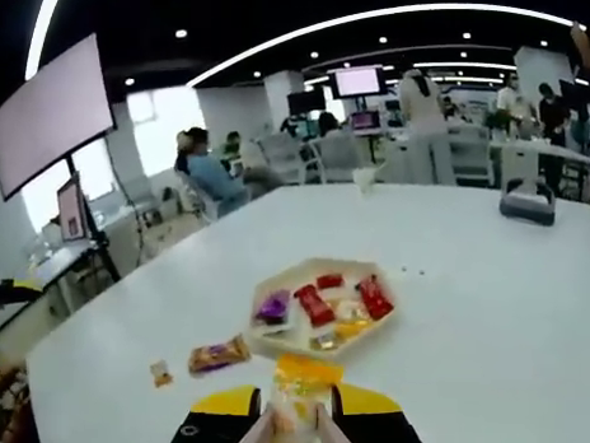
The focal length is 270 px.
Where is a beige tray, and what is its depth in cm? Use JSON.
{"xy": [294, 341], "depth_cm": 30.7}
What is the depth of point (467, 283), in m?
0.318
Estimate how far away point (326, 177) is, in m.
2.331
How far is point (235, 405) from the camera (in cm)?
8.4
